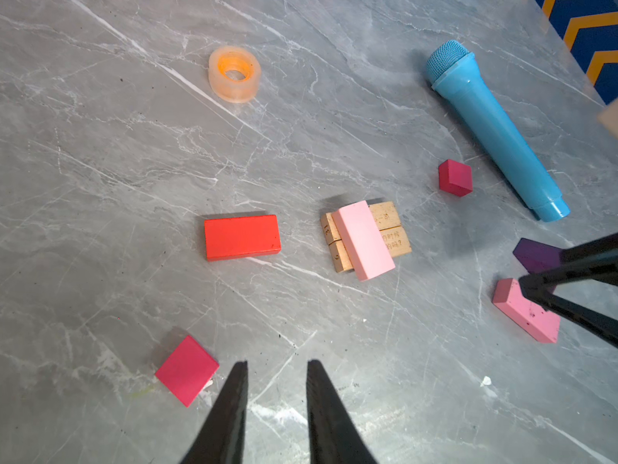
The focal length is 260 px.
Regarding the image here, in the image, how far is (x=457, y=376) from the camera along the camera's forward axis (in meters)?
0.254

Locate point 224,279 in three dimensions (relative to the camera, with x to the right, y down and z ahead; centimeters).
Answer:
(-7.0, 3.6, 20.6)

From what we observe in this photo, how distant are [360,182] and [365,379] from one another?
172 mm

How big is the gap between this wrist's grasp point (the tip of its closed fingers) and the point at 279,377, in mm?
120

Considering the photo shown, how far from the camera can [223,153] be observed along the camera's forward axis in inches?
9.34

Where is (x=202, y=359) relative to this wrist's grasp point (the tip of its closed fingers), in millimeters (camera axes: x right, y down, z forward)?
(-61, 33, 78)

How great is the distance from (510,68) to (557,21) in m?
0.301

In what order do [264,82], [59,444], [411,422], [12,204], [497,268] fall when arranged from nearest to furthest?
[59,444] < [12,204] < [411,422] < [264,82] < [497,268]

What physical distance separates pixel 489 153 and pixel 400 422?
1.008 feet

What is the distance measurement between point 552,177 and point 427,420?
1.156 ft

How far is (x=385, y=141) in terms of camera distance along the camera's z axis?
31.1 cm

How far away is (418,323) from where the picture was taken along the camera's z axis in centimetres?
25.6

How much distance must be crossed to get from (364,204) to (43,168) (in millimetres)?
265

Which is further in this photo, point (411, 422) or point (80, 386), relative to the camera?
point (411, 422)

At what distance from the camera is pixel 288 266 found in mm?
228

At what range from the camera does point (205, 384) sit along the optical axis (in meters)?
0.169

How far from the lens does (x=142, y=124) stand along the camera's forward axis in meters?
0.218

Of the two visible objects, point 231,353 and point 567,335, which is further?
point 567,335

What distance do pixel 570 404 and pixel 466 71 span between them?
0.342m

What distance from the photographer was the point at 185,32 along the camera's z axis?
263 millimetres

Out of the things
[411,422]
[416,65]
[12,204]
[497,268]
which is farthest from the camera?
[416,65]

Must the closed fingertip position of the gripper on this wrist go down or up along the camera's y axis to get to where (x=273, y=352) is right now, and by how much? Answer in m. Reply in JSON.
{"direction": "down", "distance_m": 0.039}

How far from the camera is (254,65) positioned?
25.7cm

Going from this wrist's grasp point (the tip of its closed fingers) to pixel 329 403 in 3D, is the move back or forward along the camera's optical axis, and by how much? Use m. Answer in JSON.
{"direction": "back", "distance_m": 0.020}

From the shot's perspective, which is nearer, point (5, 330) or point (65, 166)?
point (5, 330)

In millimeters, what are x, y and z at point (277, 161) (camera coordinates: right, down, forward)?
(-33, -65, 254)

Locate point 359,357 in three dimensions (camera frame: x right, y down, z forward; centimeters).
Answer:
(4.0, 9.8, 22.7)
